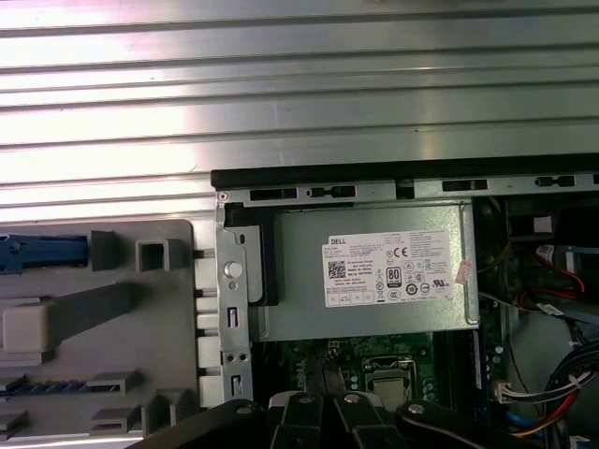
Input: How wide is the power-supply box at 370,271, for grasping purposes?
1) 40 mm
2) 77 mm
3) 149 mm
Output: 2
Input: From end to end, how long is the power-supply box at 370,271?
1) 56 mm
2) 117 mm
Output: 2
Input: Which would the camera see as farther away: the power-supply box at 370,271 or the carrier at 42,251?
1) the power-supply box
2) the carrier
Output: 2
